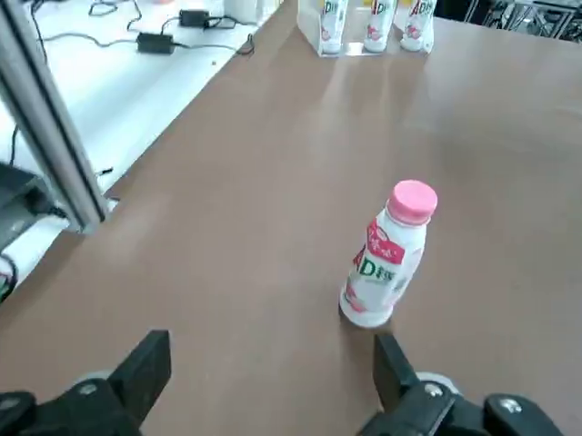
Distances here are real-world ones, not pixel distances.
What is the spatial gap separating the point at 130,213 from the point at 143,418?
456 millimetres

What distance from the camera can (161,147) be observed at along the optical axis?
0.635m

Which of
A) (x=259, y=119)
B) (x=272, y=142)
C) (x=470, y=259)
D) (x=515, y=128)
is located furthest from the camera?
(x=515, y=128)

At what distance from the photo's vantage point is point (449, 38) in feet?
3.685

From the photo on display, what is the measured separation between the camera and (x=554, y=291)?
49.8 cm

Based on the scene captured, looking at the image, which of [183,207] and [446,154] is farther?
[446,154]

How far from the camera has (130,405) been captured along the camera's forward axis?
11.1cm

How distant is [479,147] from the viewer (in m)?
0.725

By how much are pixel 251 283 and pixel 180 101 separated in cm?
47.8

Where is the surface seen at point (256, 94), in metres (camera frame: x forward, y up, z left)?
(0.790, 0.290, 0.080)

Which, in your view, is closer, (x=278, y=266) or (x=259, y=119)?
(x=278, y=266)

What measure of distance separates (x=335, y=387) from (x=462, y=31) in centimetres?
126.0

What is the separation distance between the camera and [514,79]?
37.68 inches

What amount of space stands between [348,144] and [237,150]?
0.707ft

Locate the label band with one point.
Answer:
[381, 264]

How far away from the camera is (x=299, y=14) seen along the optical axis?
1.070 meters

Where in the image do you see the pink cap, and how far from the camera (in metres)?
(414,200), 0.304 metres

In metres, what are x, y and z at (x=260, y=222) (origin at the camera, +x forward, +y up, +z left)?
(0.537, 0.000, 0.049)

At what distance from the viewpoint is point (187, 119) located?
0.699m
